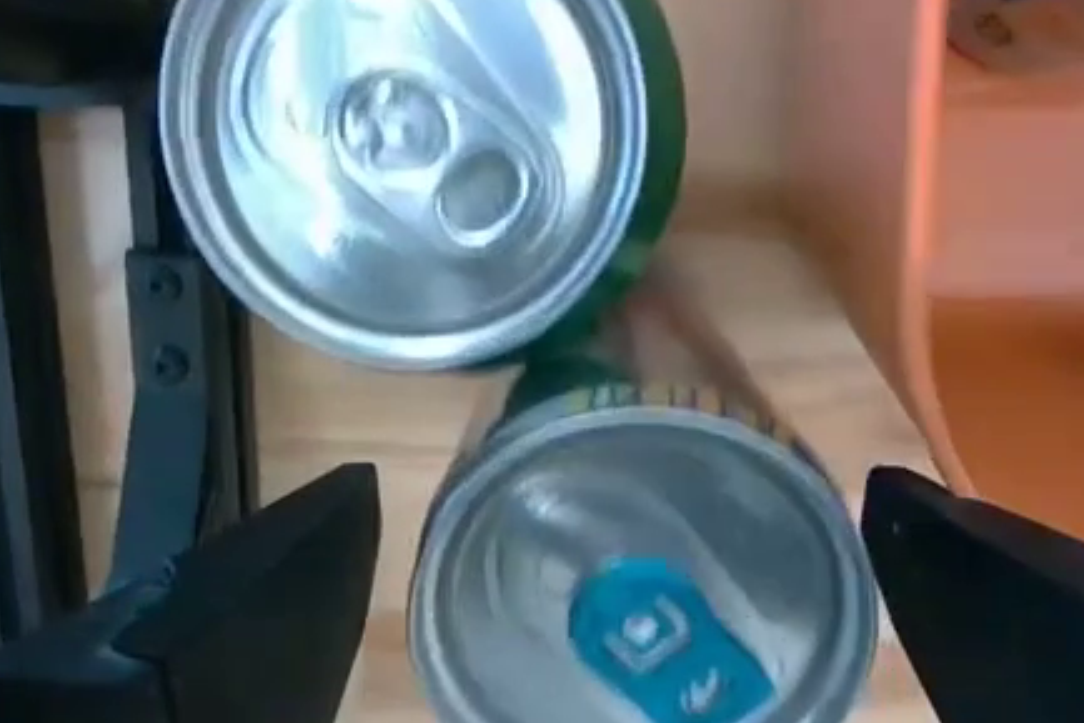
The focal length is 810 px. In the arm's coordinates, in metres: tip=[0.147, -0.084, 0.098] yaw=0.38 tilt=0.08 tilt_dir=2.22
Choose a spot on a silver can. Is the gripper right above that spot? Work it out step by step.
Silver can: at (642, 614)
Where the gripper would land: (627, 496)
Error right in the picture: about 0.000 m
Error up in the picture: about -0.004 m
Picture right, in the arm's axes = (cos(yaw), sin(yaw)) = (cos(0.38), sin(0.38)) = (0.929, 0.371)
Picture up, in the arm's axes = (-sin(yaw), cos(yaw)) = (-0.371, 0.929)
Move = error right * picture right + error up * picture up = 0.000 * (0.929, 0.371) + (-0.004) * (-0.371, 0.929) = (0.001, -0.004) m
New position = tip + move = (0.147, -0.084) + (0.001, -0.004) = (0.148, -0.088) m
Distance to move = sqrt(0.001^2 + (-0.004)^2) = 0.004 m
Lined up (within 0.02 m)? 0.004 < 0.02, so yes
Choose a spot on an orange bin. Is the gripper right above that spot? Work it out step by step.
Orange bin: at (1072, 223)
Where the gripper would land: (627, 496)
Error right in the picture: about 0.117 m
Error up in the picture: about 0.025 m
Picture right, in the arm's axes = (cos(yaw), sin(yaw)) = (cos(0.38), sin(0.38)) = (0.929, 0.371)
Picture up, in the arm's axes = (-sin(yaw), cos(yaw)) = (-0.371, 0.929)
Move = error right * picture right + error up * picture up = 0.117 * (0.929, 0.371) + 0.025 * (-0.371, 0.929) = (0.099, 0.067) m
New position = tip + move = (0.147, -0.084) + (0.099, 0.067) = (0.246, -0.017) m
Distance to move = sqrt(0.099^2 + 0.067^2) = 0.120 m
Lined up (within 0.02 m)? 0.120 >= 0.02, so no
